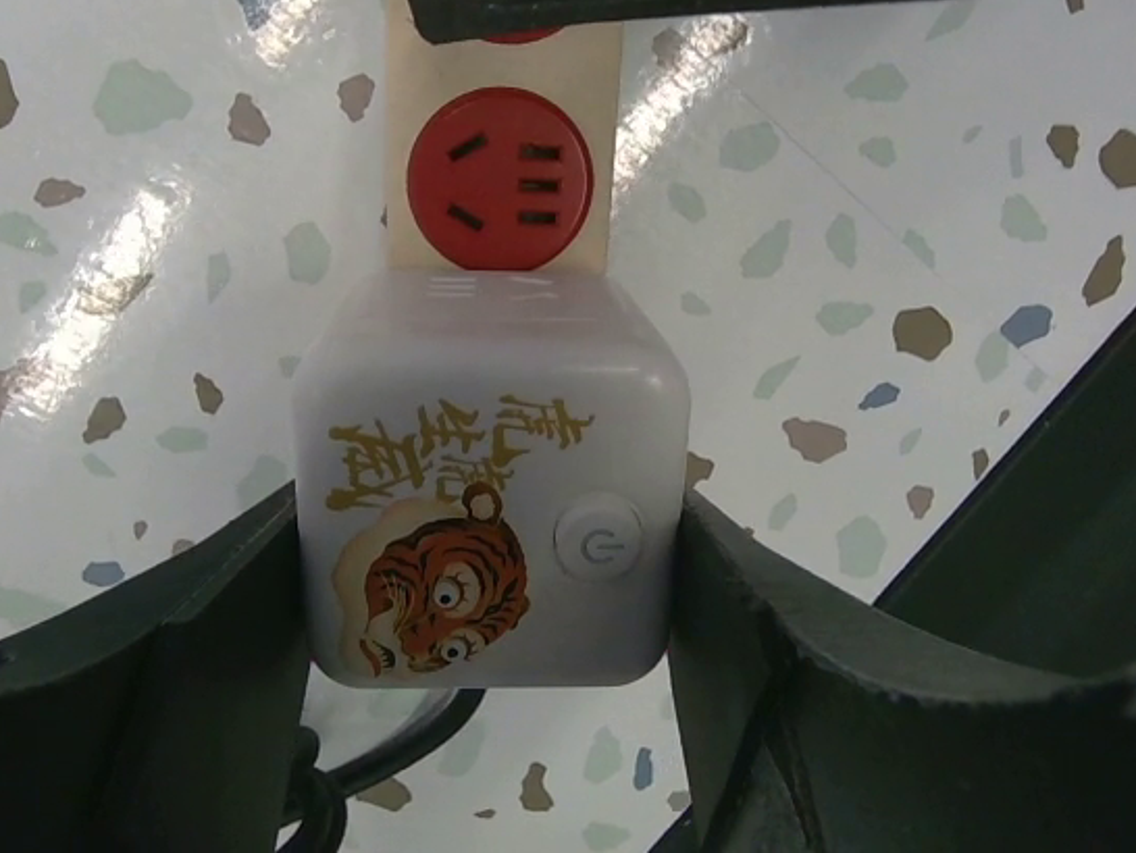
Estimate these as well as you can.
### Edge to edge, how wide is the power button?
12 millimeters

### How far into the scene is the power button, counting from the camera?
115 millimeters

